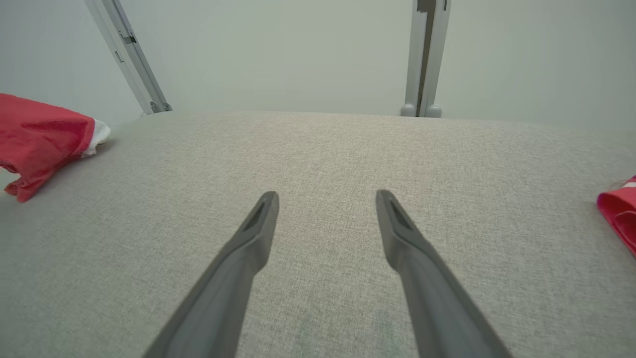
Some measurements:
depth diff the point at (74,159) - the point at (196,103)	-614 mm
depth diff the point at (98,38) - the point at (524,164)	501 mm
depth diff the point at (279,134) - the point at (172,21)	-444 mm
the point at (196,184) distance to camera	286 mm
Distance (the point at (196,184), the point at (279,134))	137 mm
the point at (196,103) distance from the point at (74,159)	680 mm
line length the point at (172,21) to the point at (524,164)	1039 mm
